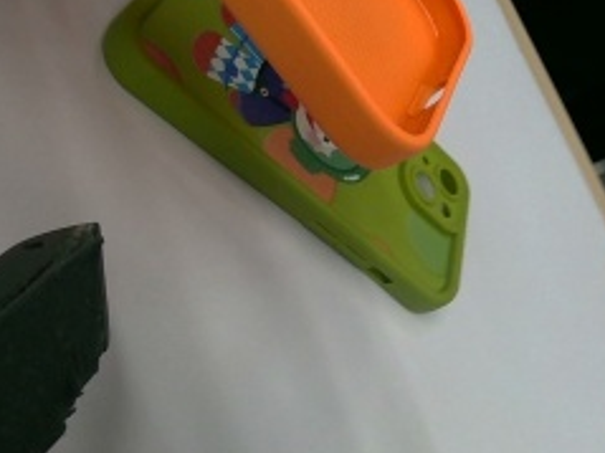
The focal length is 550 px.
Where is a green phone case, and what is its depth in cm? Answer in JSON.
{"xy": [388, 213], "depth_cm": 20.3}
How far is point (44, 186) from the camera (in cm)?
13.5
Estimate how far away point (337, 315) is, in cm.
18.3
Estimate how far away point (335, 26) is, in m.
0.124
